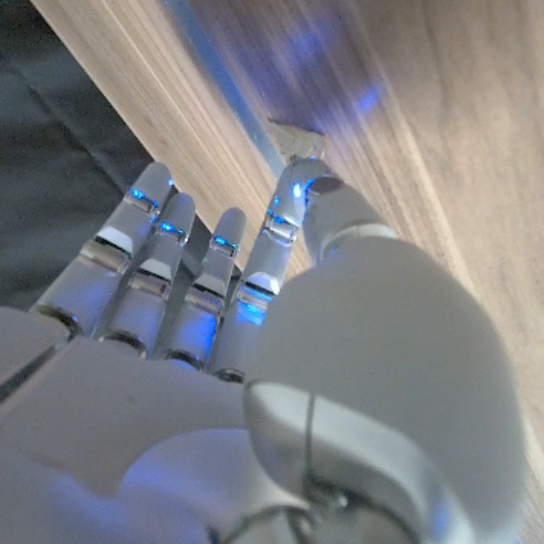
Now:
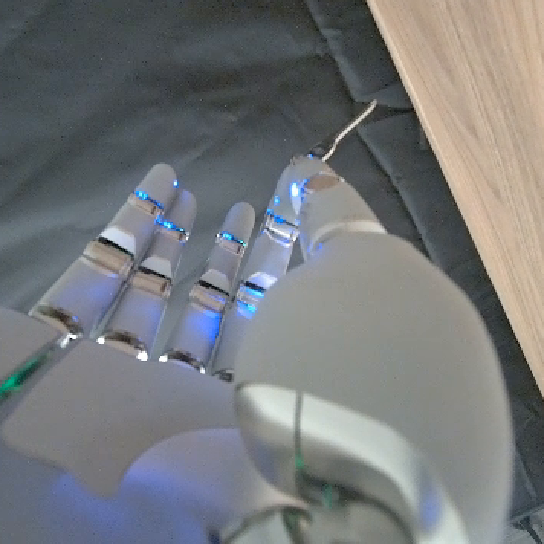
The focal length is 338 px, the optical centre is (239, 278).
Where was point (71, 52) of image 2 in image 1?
out of view
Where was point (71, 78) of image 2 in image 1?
out of view
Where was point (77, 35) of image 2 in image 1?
out of view
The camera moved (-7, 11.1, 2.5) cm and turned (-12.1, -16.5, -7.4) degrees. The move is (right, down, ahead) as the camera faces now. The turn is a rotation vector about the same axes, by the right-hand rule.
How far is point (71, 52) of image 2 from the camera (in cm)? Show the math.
In image 1: out of view, so can't triangulate
Estimated depth ≈ 38.3 cm
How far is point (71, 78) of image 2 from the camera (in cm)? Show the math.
In image 1: out of view, so can't triangulate
Estimated depth ≈ 38.9 cm
